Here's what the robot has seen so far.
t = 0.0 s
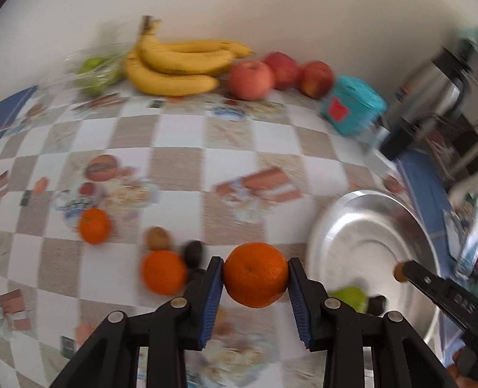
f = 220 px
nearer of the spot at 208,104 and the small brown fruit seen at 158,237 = the small brown fruit seen at 158,237
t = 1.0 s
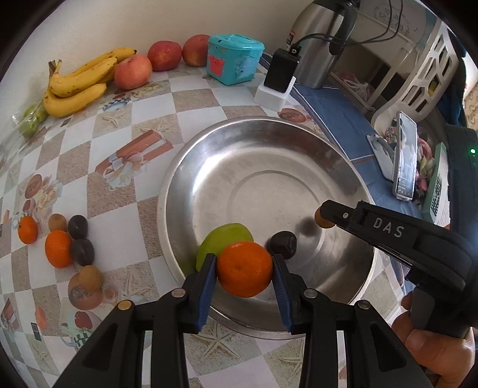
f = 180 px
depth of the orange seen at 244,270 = 10 cm
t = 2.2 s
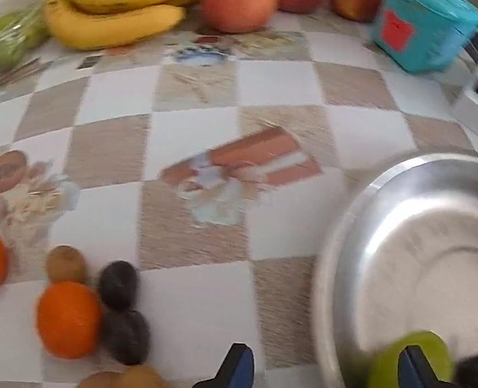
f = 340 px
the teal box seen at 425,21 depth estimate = 25 cm
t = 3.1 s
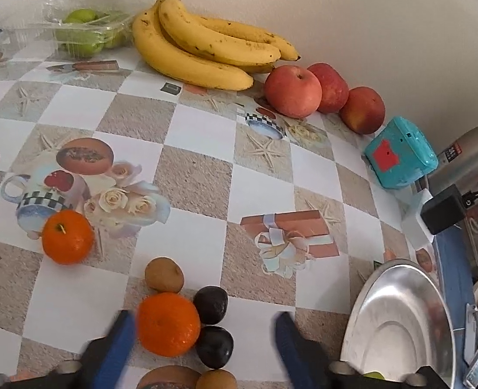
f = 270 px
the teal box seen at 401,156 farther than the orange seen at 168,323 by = 19 cm
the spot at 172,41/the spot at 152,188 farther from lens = the spot at 172,41
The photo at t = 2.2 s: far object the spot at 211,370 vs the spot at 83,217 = the spot at 83,217
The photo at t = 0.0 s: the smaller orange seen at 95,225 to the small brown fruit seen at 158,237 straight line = 7 cm
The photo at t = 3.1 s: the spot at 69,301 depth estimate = 14 cm
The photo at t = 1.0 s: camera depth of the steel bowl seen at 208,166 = 19 cm
